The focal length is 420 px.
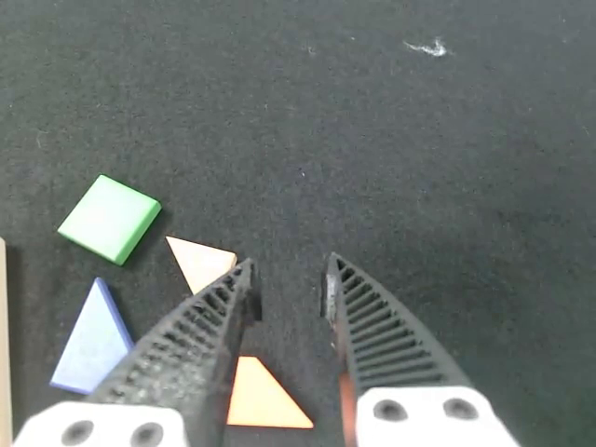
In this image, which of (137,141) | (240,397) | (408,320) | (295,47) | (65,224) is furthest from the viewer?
(295,47)

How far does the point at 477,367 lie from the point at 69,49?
0.287m

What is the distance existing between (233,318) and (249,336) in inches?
3.34

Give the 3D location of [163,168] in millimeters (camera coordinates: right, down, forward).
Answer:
(-69, -26, 226)

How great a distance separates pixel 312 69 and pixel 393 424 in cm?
21.6

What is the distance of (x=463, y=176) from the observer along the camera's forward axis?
0.707 feet

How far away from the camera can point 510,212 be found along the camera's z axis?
206 mm

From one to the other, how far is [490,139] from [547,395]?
125mm

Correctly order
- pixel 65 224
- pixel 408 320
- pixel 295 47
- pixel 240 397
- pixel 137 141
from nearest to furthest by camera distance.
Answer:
pixel 408 320 < pixel 240 397 < pixel 65 224 < pixel 137 141 < pixel 295 47

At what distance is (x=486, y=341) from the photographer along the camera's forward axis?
181 millimetres

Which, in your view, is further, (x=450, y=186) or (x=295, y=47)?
(x=295, y=47)

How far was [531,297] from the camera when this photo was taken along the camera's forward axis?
0.618ft

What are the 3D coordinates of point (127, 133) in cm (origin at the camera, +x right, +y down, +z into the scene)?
(-9.2, -4.7, 23.7)

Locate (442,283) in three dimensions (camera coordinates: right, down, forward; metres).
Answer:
(0.068, 0.030, 0.193)

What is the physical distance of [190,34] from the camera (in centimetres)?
26.7

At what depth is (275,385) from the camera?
176mm

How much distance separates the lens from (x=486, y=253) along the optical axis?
0.649ft

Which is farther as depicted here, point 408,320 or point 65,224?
point 65,224

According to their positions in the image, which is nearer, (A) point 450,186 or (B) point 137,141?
(A) point 450,186

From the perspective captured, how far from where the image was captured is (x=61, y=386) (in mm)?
174

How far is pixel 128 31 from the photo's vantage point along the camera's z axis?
270 millimetres

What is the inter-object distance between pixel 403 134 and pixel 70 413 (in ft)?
0.652

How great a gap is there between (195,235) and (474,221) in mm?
136
